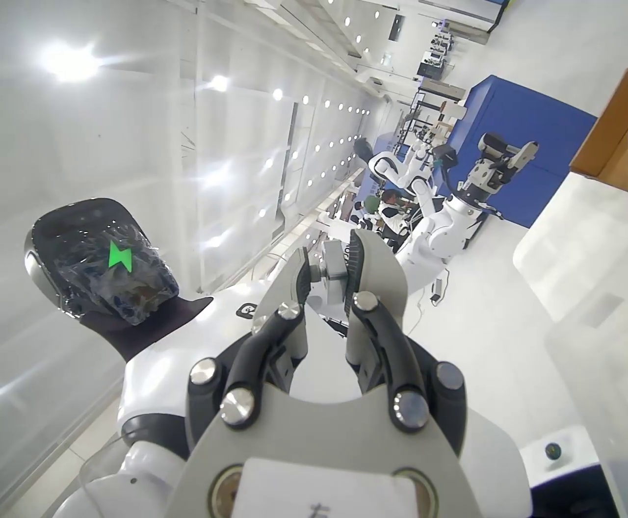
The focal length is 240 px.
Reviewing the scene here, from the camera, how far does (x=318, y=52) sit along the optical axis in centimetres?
519.1

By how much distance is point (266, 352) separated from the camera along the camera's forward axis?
7.4 centimetres

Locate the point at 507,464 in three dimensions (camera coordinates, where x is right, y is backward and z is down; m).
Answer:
(0.299, -0.354, 0.359)

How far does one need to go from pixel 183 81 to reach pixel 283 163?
2738 mm

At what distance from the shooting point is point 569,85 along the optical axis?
5.931 ft

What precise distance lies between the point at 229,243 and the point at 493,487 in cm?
540.0

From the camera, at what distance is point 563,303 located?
1.453 feet

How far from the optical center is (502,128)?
1208 millimetres

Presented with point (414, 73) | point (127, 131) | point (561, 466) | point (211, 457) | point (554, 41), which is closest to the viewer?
point (211, 457)

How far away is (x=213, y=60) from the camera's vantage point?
330.4 cm

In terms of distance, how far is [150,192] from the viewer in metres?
3.28

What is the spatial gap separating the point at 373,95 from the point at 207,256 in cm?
634.5

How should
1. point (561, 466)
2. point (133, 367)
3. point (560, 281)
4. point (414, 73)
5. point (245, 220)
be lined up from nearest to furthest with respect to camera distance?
point (133, 367)
point (560, 281)
point (561, 466)
point (245, 220)
point (414, 73)

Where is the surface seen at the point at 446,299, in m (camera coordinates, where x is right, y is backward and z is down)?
(1.257, -2.394, 0.546)

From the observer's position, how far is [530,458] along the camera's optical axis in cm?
70.6

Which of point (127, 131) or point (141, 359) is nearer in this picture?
point (141, 359)

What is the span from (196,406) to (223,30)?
4730mm

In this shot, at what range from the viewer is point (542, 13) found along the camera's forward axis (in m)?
2.72

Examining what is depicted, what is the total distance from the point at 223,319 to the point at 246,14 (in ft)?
16.12

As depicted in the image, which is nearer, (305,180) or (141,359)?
(141,359)

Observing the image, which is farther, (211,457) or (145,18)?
(145,18)

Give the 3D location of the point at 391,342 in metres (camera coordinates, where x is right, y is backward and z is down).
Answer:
(0.022, -0.075, 0.030)

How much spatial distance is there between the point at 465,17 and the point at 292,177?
4927 mm
